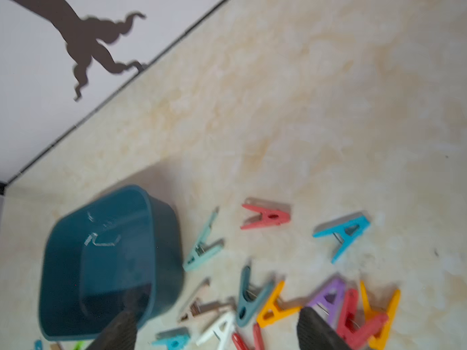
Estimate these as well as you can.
- Swiping the blue clothespin near (348, 227) away from the gripper: right or left, from the camera's view?
- right
- Is pulling the dark teal clothespin near (249, 304) to the left in the photo a way to move it away from the blue clothespin near (348, 227)?
- yes
- In this photo, which way should my eyes move to go from the blue pin near (176, 342) to the dark teal clothespin near (249, 304), left or right?
- right
- Taking the top-left corner as the origin, which would have the minimum y pixel coordinate, the blue clothespin near (348, 227) or the dark teal clothespin near (249, 304)?
- the blue clothespin
